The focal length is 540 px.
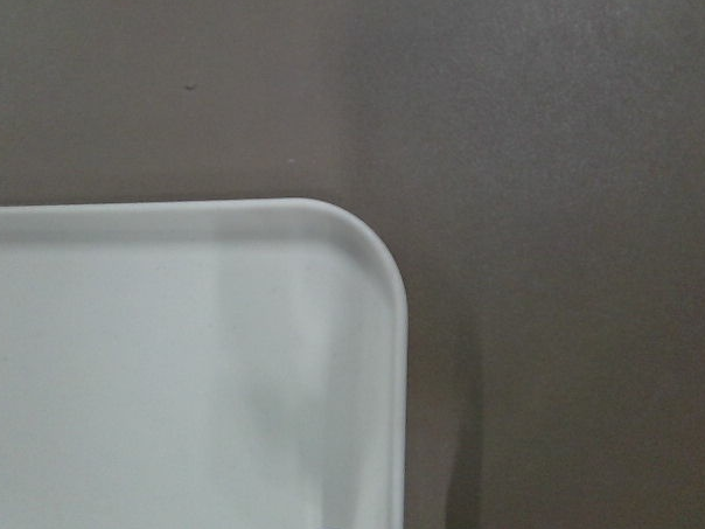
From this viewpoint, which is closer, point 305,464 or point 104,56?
point 305,464

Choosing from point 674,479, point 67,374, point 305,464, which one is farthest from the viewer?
point 67,374

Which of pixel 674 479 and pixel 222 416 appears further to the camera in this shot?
pixel 222 416

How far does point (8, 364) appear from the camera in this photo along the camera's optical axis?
0.628ft

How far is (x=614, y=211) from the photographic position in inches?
5.96

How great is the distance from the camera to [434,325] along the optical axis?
6.33 inches

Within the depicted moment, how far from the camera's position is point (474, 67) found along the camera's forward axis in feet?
0.541

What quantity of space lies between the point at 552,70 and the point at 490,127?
24 millimetres

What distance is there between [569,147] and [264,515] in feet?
0.468

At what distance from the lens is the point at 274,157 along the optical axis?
179 mm

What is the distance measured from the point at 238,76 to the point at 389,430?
0.126 metres

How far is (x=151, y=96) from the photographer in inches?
7.60

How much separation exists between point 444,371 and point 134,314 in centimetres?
10.5

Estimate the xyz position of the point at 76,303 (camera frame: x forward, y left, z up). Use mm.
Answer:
(189, 97, -14)

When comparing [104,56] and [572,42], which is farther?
[104,56]

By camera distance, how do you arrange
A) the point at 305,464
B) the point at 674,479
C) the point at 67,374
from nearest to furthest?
the point at 674,479, the point at 305,464, the point at 67,374

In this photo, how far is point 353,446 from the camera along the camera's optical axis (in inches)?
6.38

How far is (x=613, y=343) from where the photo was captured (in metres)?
0.148

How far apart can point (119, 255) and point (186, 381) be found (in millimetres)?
51

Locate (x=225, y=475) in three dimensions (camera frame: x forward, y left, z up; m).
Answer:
(0.169, 0.040, -0.067)

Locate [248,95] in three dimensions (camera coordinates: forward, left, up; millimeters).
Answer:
(183, 35, 57)

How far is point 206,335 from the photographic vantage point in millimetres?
176

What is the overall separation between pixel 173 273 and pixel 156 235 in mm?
15
